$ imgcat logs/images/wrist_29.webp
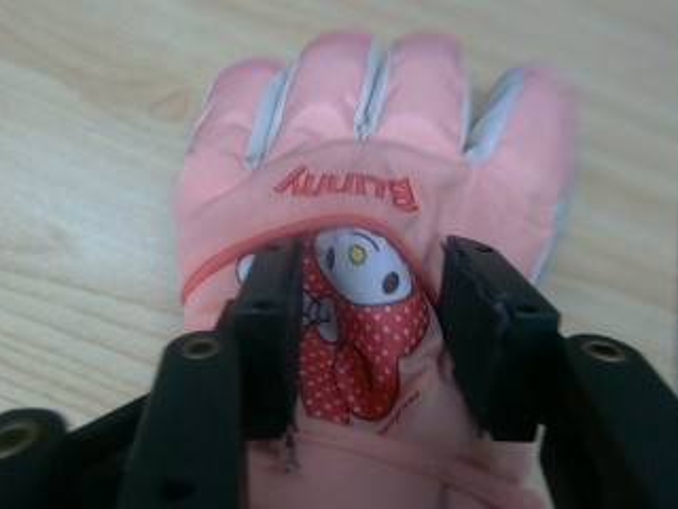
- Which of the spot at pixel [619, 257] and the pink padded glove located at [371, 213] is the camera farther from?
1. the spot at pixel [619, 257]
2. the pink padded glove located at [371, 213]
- 1
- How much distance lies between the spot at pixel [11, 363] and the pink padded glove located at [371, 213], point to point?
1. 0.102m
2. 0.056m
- 1
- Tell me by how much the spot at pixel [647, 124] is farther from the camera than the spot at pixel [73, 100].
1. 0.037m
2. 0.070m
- 1
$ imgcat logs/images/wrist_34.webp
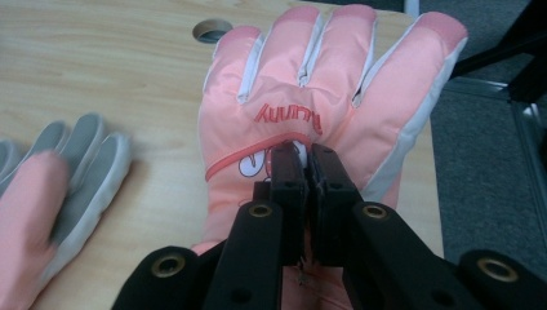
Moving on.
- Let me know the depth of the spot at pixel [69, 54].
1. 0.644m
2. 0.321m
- 2
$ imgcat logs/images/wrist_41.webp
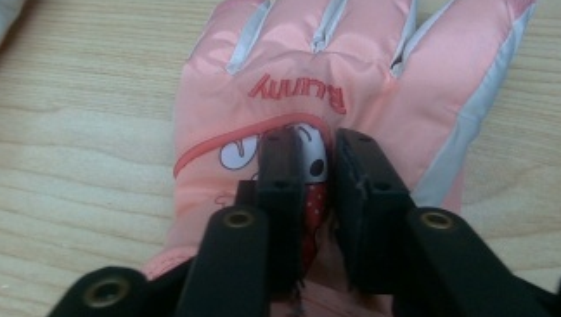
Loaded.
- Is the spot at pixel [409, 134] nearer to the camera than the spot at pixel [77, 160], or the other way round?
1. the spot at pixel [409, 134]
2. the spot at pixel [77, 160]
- 1
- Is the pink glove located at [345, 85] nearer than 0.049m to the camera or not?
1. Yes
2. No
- 2
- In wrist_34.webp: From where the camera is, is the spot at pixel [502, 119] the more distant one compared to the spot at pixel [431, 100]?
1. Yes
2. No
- 1
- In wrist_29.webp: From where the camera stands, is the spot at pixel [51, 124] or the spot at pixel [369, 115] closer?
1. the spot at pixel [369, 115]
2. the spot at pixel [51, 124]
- 1
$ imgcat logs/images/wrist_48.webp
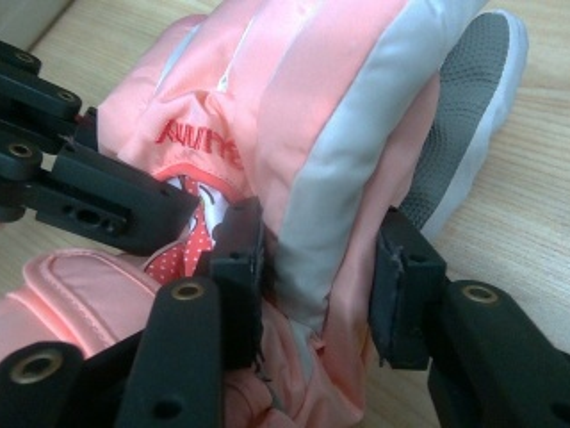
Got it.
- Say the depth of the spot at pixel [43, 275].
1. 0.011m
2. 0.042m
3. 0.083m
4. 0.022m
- 3
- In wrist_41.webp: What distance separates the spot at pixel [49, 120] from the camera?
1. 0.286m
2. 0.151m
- 2
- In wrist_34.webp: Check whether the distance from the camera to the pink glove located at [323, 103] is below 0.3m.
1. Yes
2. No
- 1
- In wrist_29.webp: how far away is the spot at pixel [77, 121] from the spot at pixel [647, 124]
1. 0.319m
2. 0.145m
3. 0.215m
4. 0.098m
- 3
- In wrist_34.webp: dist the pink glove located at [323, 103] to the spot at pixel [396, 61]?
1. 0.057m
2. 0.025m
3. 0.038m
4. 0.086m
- 3
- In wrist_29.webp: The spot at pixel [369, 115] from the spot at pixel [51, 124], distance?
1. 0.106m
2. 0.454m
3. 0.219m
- 1
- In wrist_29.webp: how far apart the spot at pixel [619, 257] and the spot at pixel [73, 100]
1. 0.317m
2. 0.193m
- 2
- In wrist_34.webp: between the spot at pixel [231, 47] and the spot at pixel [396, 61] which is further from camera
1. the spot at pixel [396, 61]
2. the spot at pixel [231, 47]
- 2
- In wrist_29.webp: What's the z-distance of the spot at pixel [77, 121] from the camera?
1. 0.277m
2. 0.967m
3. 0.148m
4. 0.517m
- 3
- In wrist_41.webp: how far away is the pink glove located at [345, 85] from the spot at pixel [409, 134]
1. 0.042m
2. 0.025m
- 2
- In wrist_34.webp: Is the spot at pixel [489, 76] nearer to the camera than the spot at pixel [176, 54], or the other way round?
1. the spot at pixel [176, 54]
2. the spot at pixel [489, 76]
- 1
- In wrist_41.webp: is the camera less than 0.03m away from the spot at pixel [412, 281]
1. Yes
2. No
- 2
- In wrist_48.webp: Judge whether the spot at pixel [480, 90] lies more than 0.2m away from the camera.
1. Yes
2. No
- 2
